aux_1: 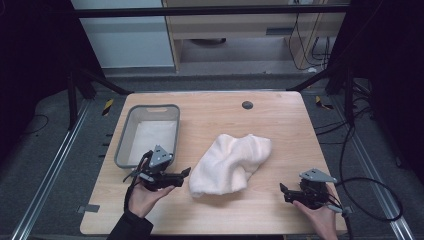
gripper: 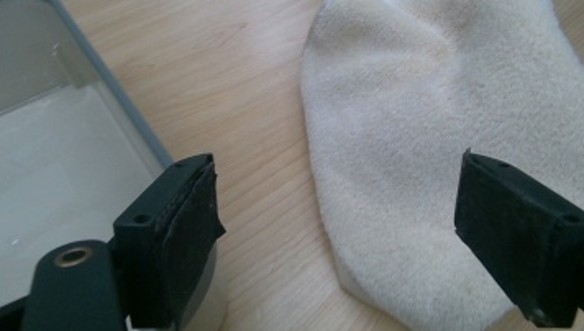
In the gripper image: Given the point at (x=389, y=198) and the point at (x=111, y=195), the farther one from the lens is the point at (x=111, y=195).
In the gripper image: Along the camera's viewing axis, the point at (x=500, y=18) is 17 centimeters out.
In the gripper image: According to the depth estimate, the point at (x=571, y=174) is 15 centimeters from the camera.
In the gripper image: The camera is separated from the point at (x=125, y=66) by 32 centimeters.
